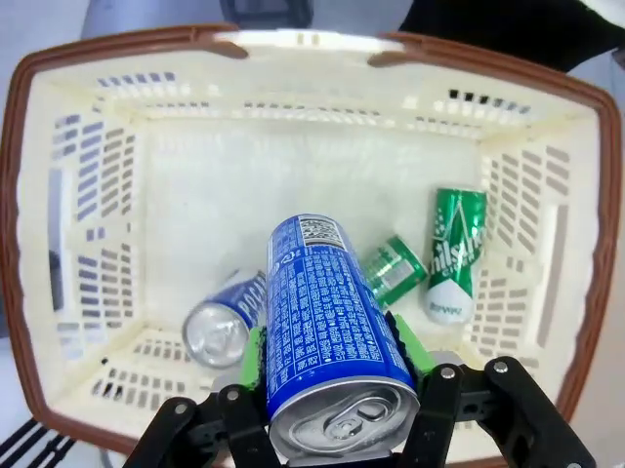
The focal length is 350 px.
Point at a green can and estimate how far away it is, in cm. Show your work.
Position in the image: (393, 270)
Endpoints: (377, 251), (407, 292)
Size in the image = sqrt((407 - 377)**2 + (292 - 251)**2) = 51 px
True size ~ 4.7 cm
Distance from the camera = focal length * true size / size in the image = 350 * 4.7 / 51 = 32.3 cm
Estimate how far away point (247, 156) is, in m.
0.35
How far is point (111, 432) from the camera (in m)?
0.18
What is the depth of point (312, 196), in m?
0.36
